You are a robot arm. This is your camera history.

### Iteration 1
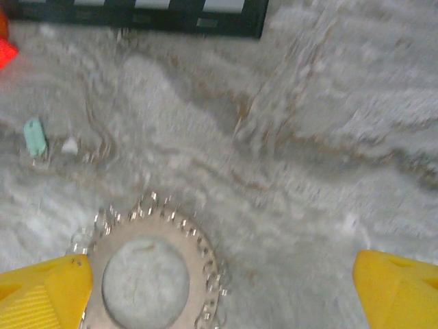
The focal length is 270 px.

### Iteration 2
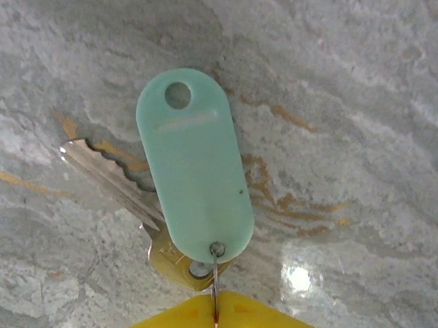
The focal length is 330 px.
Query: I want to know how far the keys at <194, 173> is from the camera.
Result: 82 millimeters
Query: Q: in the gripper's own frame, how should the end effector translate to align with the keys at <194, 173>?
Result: 5 millimeters to the left, 40 millimeters up
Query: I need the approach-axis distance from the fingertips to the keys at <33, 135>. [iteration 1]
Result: 225 millimeters
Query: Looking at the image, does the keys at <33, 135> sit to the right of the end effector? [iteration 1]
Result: no
